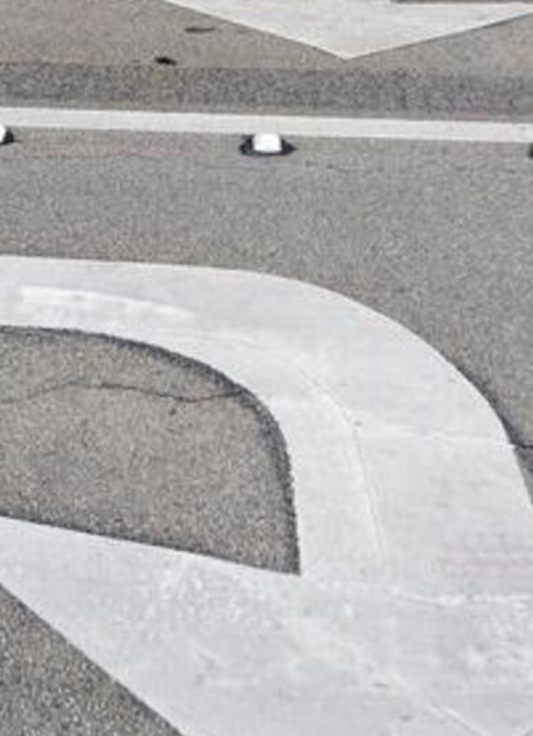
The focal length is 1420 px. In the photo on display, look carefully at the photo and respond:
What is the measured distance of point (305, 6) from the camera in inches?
316

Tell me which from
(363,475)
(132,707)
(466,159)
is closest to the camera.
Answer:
(132,707)

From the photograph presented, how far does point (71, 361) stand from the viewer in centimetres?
426

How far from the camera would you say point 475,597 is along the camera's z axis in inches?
128

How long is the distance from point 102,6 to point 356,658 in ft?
18.6

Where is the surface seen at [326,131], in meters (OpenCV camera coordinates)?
(0.27, -1.05, 6.30)

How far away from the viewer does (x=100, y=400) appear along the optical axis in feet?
13.3

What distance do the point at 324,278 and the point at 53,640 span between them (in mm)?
2058

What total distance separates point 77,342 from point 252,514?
1077 millimetres

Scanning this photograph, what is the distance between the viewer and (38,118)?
632 centimetres

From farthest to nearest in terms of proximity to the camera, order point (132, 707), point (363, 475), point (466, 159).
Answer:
1. point (466, 159)
2. point (363, 475)
3. point (132, 707)

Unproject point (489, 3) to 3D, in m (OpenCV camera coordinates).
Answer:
(1.29, -2.12, 8.19)

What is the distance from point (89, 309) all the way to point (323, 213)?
120cm

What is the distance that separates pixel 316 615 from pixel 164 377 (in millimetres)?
1203

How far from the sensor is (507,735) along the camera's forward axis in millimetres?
2847

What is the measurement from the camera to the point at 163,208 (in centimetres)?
540

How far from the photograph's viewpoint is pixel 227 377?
4176 mm

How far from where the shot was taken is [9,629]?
3.13 m

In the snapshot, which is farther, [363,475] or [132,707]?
[363,475]

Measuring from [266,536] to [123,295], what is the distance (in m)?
1.45

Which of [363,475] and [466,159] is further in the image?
[466,159]

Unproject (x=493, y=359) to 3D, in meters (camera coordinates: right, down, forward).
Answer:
(0.69, -0.03, 4.34)
